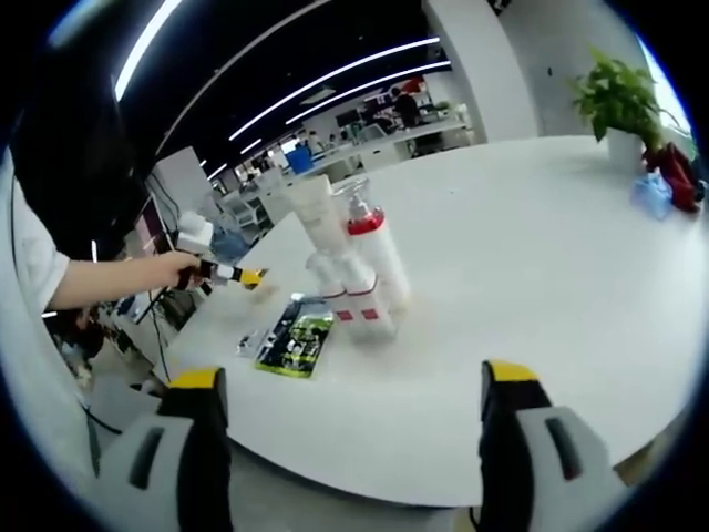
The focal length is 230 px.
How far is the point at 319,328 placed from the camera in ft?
1.04

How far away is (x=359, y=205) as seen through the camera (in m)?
0.23

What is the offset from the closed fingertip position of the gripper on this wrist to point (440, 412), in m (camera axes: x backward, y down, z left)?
(-0.036, 0.076, -0.066)

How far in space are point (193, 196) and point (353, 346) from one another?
4.77 meters

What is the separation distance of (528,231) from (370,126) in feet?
11.82

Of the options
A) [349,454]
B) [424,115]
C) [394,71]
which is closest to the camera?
[349,454]

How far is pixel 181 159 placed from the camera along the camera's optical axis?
11.145 feet

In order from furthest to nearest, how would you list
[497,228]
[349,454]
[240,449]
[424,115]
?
[424,115] > [497,228] > [240,449] > [349,454]

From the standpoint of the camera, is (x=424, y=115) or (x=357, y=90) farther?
(x=357, y=90)

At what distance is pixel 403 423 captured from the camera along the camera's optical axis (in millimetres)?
169

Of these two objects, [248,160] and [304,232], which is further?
[248,160]

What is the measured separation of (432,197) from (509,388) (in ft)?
1.79

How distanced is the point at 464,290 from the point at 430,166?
2.262 feet

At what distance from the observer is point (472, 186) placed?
51.3 cm

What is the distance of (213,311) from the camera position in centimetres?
52.2

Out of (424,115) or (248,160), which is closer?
(424,115)

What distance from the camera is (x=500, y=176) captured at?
50.4 centimetres

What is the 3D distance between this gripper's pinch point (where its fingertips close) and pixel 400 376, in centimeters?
11.1

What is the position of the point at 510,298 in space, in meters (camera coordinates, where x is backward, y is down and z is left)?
(-0.226, 0.041, -0.185)

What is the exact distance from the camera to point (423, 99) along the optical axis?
4252 millimetres

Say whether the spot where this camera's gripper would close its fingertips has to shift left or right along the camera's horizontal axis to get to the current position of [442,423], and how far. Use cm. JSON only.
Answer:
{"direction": "right", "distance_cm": 6.6}

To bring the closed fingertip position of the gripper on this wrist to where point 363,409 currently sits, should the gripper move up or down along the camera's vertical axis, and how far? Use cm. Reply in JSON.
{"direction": "down", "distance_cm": 8.8}

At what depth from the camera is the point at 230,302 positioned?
52.5 centimetres

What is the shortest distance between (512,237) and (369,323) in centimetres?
26.6

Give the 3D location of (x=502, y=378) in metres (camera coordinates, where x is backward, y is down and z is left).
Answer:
(-0.073, 0.048, -0.062)

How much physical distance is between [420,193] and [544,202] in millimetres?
342

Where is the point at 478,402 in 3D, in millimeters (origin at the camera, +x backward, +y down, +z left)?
(-155, 121, -110)
